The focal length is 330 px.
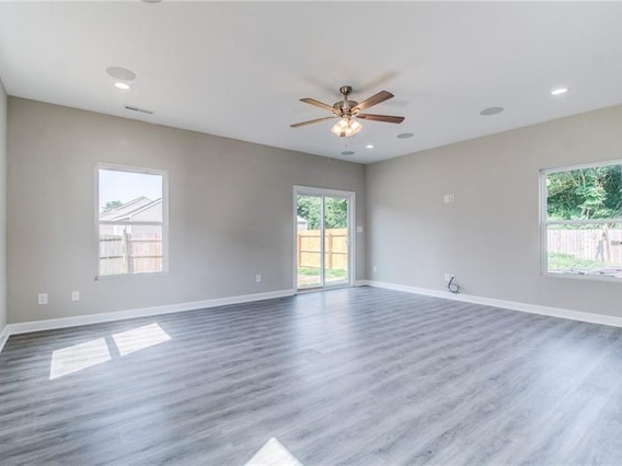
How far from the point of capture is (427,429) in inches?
81.2

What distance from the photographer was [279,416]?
2.18m

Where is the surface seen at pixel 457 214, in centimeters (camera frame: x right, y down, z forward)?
(265, -33, 609)

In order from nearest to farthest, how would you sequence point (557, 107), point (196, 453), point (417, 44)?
1. point (196, 453)
2. point (417, 44)
3. point (557, 107)

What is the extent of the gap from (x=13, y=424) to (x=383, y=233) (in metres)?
6.48

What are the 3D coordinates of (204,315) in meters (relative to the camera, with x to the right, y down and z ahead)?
(-1.57, 1.21, 4.78)

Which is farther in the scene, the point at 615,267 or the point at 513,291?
the point at 513,291

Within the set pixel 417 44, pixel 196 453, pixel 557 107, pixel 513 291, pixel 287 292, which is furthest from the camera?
pixel 287 292

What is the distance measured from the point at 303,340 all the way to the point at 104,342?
2197 millimetres

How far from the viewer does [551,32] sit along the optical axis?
9.18 ft

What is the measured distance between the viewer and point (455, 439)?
197 centimetres

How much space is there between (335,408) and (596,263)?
4.49 metres

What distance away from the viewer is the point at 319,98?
4.06 metres

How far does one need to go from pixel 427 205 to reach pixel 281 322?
3.82 meters

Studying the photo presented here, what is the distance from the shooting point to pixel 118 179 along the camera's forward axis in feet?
15.1

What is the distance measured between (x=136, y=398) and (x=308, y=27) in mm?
3155

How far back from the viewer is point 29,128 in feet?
13.0

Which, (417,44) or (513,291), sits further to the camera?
(513,291)

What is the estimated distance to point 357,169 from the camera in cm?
760

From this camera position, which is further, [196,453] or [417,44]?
[417,44]

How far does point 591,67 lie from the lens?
3406 millimetres

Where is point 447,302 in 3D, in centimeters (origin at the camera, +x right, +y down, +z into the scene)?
(236, 121, 582)

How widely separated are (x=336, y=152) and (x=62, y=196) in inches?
183
